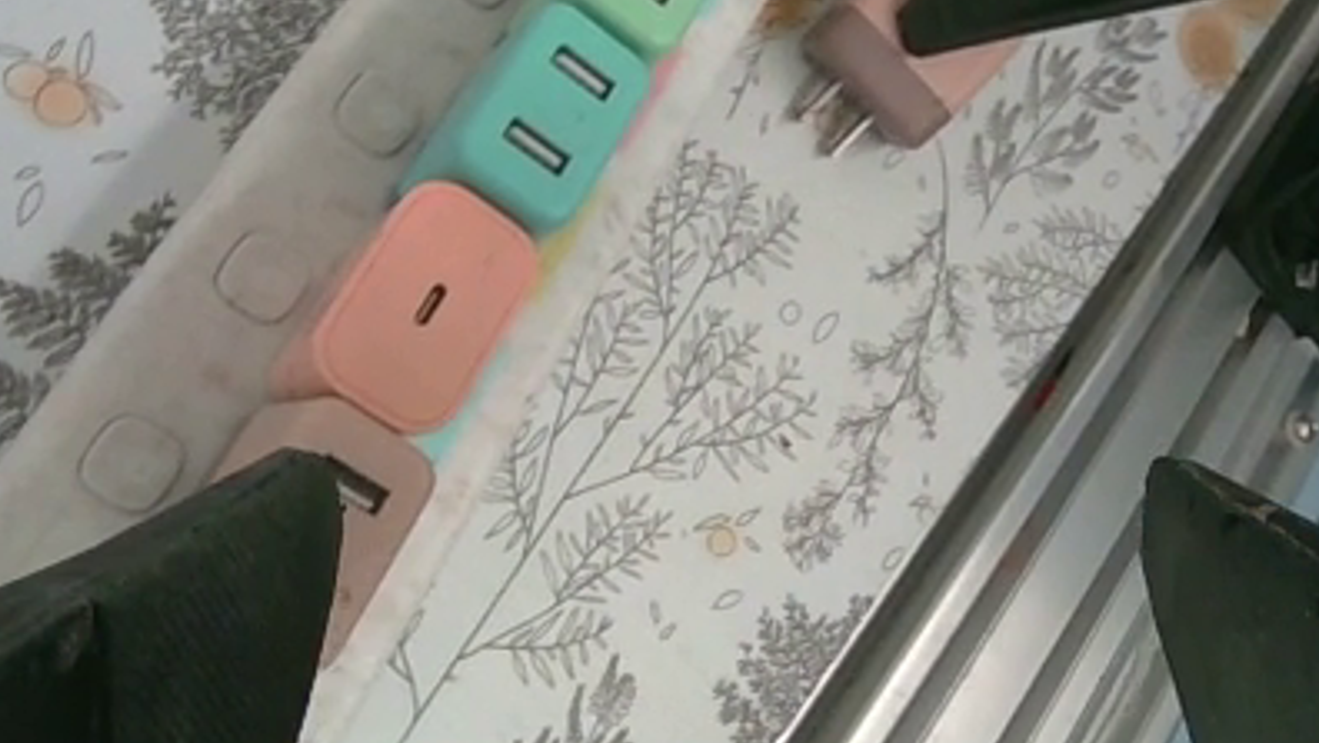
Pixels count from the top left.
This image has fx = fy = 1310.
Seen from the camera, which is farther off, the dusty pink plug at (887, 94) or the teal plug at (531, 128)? dusty pink plug
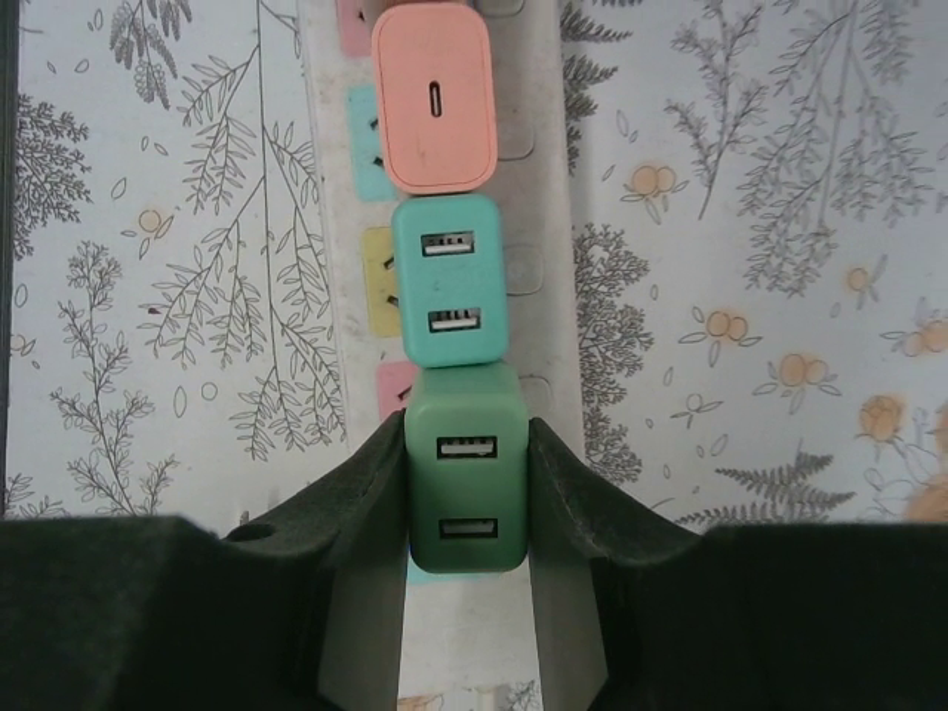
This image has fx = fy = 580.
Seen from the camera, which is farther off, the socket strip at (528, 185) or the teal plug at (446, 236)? socket strip
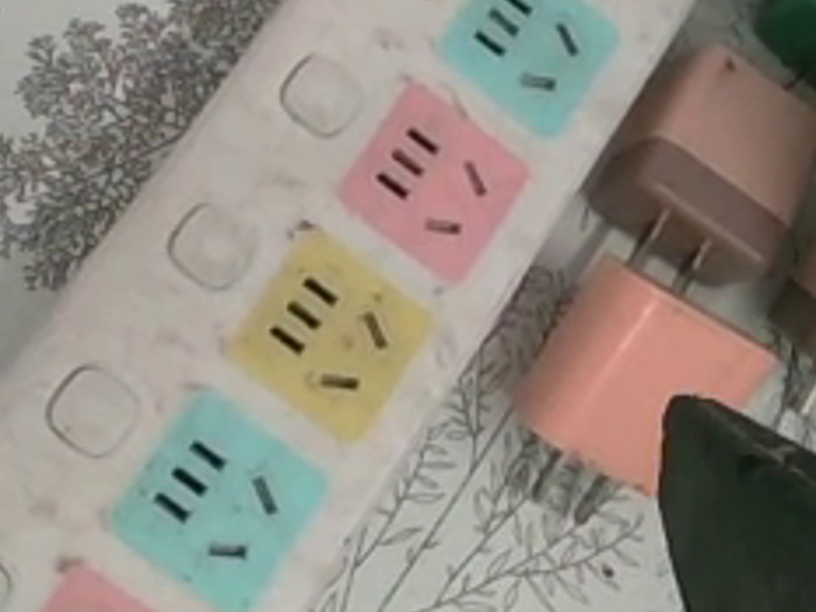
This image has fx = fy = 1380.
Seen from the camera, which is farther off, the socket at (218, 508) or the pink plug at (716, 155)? pink plug
